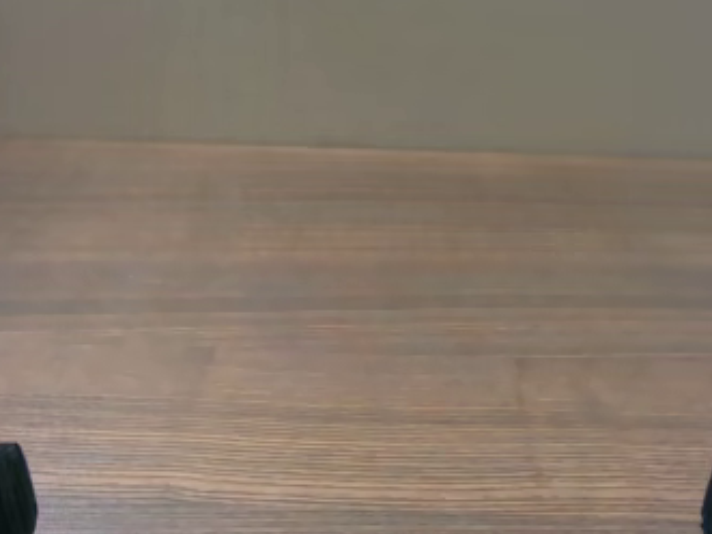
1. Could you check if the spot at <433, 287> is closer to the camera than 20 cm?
No.
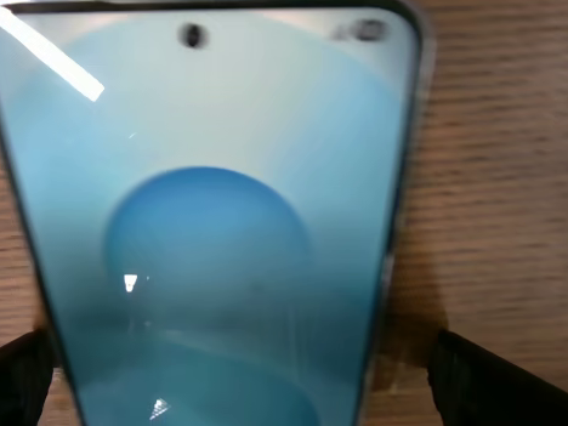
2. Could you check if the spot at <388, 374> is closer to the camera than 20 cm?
Yes.
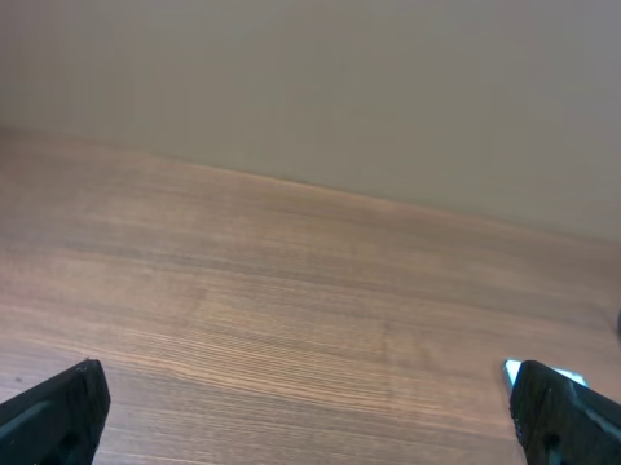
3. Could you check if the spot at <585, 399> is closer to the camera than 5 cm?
No.
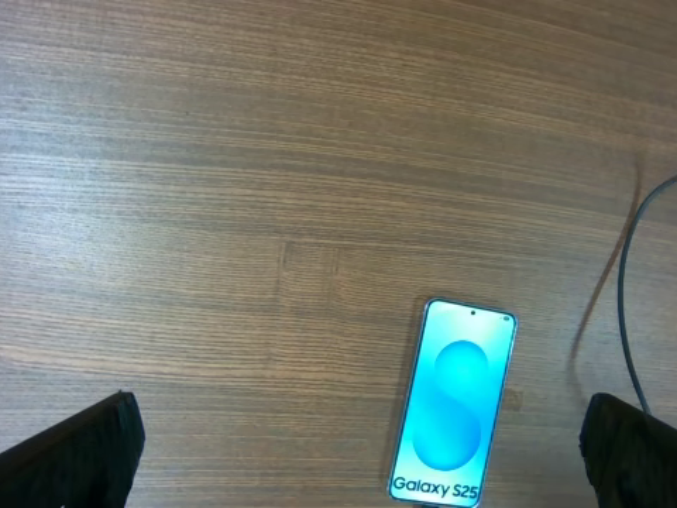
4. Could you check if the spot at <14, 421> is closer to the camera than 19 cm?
No.
